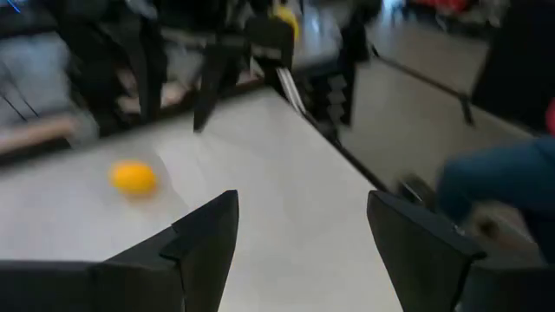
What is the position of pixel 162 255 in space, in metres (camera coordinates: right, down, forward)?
(-0.025, 0.021, 0.060)

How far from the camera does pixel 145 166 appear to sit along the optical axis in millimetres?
444

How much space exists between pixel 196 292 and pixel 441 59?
3.08 m

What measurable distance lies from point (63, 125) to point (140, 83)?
0.51 metres

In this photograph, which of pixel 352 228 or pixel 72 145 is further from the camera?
pixel 72 145

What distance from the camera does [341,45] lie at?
28.64 inches

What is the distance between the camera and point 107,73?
516 millimetres

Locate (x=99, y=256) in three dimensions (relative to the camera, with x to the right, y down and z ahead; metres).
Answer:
(-0.239, 0.129, 0.368)

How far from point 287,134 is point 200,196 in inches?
7.74

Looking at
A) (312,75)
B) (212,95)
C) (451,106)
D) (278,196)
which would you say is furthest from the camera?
(451,106)

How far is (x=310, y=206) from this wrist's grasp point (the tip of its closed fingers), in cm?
29.5

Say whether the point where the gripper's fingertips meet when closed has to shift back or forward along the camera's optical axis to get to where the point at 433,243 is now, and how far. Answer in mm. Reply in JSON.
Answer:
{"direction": "back", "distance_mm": 41}

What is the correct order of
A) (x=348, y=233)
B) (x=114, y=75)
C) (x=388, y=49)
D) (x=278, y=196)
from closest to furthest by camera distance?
(x=348, y=233) < (x=278, y=196) < (x=114, y=75) < (x=388, y=49)

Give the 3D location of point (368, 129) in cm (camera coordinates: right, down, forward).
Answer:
(59.9, -19.9, 190.9)

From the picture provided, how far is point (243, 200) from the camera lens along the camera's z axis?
0.42m

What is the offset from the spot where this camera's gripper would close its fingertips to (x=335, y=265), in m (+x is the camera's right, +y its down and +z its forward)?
(0.055, 0.106, 0.220)

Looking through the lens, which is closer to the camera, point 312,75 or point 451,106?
point 312,75

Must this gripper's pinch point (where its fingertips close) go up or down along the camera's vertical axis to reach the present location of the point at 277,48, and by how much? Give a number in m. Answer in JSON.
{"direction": "up", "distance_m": 0.103}

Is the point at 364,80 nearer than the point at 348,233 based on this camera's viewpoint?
No

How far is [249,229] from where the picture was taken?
38.0 cm

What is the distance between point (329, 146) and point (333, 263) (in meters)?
0.22

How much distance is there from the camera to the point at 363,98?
2.21 meters

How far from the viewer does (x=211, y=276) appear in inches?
2.99

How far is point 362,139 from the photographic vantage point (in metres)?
1.83

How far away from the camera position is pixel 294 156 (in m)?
0.48

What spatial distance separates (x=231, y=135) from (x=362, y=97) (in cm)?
188.3

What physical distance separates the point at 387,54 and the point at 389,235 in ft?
10.05
